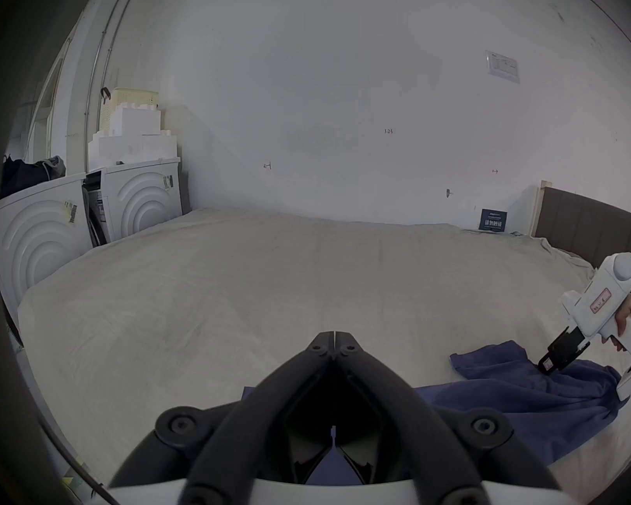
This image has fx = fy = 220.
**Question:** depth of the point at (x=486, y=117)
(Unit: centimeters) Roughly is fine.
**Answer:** 76 cm

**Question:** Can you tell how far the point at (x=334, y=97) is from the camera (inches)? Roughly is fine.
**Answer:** 37 in

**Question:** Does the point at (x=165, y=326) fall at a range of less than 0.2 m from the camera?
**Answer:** No

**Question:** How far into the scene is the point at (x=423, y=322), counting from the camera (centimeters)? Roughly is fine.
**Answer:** 38 cm

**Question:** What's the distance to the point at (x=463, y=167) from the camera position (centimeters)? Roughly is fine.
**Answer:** 90 cm

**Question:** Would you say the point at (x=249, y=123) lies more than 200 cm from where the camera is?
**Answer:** No

